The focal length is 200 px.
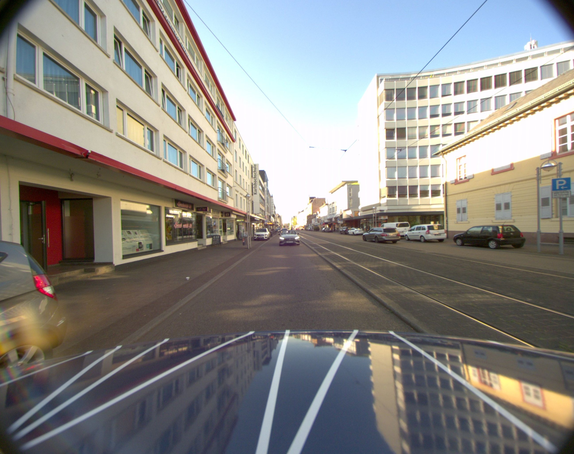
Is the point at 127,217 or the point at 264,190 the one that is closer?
the point at 127,217

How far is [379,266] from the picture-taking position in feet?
26.1

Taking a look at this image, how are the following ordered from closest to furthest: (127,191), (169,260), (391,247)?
(127,191) → (169,260) → (391,247)

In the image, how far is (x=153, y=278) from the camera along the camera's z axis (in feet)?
23.2

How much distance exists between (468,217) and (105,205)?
25.4 metres

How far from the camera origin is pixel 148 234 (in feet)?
34.8

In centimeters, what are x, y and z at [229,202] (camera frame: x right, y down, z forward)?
(-685, -308, 2346)

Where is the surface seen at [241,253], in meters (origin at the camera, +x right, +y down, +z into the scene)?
(-3.27, 1.65, 14.01)

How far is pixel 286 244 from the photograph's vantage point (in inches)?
686

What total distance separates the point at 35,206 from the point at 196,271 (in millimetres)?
5245

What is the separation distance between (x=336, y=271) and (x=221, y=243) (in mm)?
15773

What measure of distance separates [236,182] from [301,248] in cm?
1569

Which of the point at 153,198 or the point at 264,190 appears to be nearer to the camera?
the point at 153,198

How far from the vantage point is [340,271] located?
7164 mm

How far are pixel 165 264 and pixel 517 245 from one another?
19.3 m

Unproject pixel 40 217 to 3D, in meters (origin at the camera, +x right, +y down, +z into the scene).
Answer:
(-7.75, -0.38, 6.32)

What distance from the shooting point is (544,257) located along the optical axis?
958 cm

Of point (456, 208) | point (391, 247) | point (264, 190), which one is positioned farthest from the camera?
point (264, 190)

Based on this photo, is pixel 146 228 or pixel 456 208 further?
pixel 456 208

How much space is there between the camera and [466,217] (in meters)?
18.5

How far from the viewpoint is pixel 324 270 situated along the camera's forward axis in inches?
305

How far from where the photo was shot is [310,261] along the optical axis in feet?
32.3

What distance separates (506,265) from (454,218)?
13.9 m
